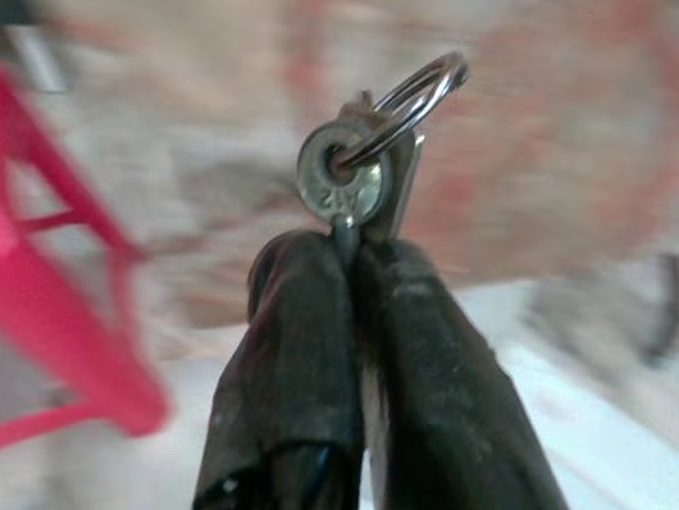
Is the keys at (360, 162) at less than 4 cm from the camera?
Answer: No.
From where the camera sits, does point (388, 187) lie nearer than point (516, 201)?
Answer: Yes.
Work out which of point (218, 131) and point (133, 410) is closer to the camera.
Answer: Point (218, 131).
